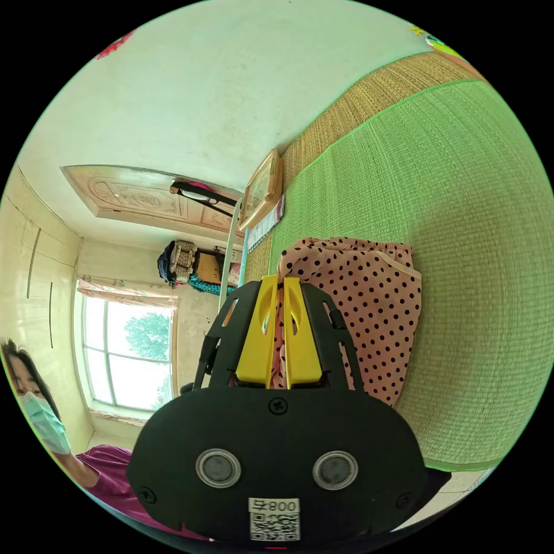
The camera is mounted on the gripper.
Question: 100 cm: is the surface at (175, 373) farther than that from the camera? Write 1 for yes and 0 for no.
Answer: 1

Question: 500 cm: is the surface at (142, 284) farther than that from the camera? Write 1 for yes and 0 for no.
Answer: 0

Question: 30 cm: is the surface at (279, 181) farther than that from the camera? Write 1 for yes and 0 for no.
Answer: 1

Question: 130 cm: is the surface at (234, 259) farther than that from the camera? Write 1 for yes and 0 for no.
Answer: 1

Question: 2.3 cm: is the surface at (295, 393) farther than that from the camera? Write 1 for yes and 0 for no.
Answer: 1

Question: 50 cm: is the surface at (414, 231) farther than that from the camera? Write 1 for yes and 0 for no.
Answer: 0

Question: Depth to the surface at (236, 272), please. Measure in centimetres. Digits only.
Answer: 214

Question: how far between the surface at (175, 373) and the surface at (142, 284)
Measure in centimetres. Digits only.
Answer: 174

